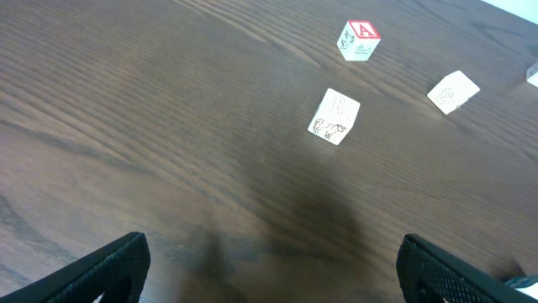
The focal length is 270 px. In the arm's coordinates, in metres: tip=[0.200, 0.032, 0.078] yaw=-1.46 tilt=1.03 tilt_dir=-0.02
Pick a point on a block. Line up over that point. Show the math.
Block: pixel (333, 120)
Going straight down, the gripper lands at: (236, 280)
Offset right in the picture ~ 0.064 m
Offset up in the picture ~ 0.116 m
Picture right, in the arm's axes = (cos(yaw), sin(yaw)) = (cos(-1.46), sin(-1.46)) = (0.111, -0.994)
Picture up, in the arm's axes = (-sin(yaw), cos(yaw)) = (0.994, 0.111)
Move = offset right * picture right + offset up * picture up = 0.064 * (0.111, -0.994) + 0.116 * (0.994, 0.111) = (0.122, -0.051) m
New position = tip + move = (0.200, 0.032) + (0.122, -0.051) = (0.322, -0.019) m
Distance to move = sqrt(0.122**2 + (-0.051)**2) = 0.132 m
Lined up before the move (within 0.02 m)? 0.132 >= 0.02, so no
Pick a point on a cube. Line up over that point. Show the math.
Cube: pixel (456, 88)
Going straight down, the gripper lands at: (236, 280)
Offset right in the picture ~ 0.209 m
Offset up in the picture ~ 0.183 m
Picture right, in the arm's axes = (cos(yaw), sin(yaw)) = (cos(-1.46), sin(-1.46)) = (0.111, -0.994)
Picture up, in the arm's axes = (-sin(yaw), cos(yaw)) = (0.994, 0.111)
Move = offset right * picture right + offset up * picture up = 0.209 * (0.111, -0.994) + 0.183 * (0.994, 0.111) = (0.205, -0.187) m
New position = tip + move = (0.200, 0.032) + (0.205, -0.187) = (0.405, -0.155) m
Distance to move = sqrt(0.205**2 + (-0.187)**2) = 0.277 m
Lined up before the move (within 0.02 m)? 0.277 >= 0.02, so no
